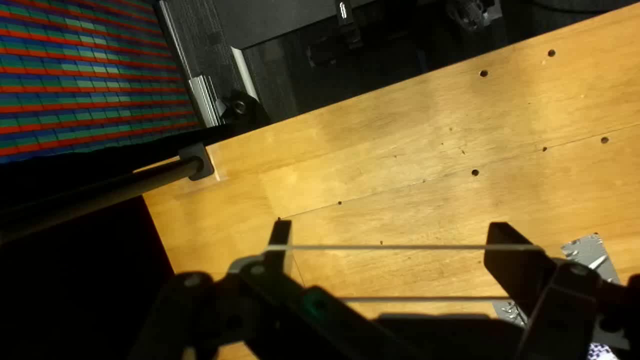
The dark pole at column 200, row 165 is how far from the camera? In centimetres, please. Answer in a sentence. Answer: In this image, the depth of the dark pole at column 200, row 165 is roughly 58.0 cm.
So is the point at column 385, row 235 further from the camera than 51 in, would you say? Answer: no
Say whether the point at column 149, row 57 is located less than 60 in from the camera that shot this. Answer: yes
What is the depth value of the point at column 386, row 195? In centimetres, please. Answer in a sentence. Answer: The depth of the point at column 386, row 195 is 54.1 cm.
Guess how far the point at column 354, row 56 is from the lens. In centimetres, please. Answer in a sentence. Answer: In this image, the depth of the point at column 354, row 56 is roughly 122.0 cm.
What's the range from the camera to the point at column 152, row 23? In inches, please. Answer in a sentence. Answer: The point at column 152, row 23 is at a depth of 44.6 in.
